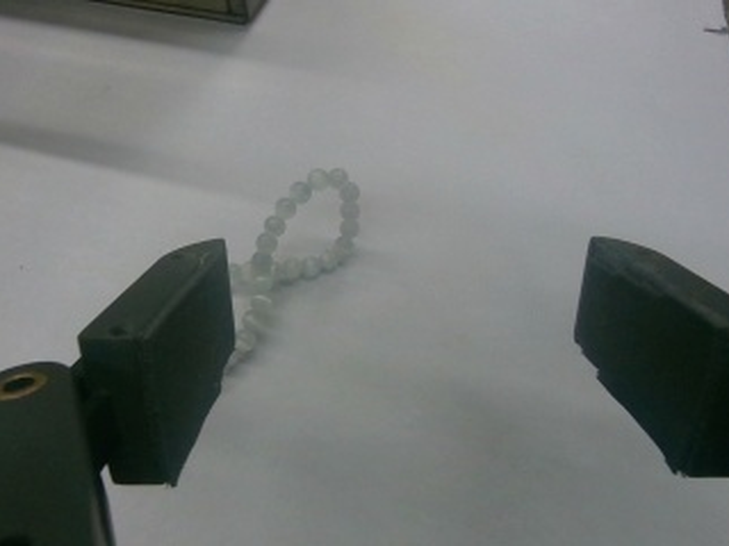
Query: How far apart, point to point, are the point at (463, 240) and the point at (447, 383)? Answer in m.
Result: 0.048 metres
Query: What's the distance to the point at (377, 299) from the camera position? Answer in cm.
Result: 14.7 centimetres
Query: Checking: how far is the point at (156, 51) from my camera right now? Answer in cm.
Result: 20.8 centimetres
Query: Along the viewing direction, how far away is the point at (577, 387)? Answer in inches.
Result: 5.2 inches
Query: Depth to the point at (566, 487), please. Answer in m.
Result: 0.120 metres
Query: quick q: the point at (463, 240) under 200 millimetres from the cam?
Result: yes
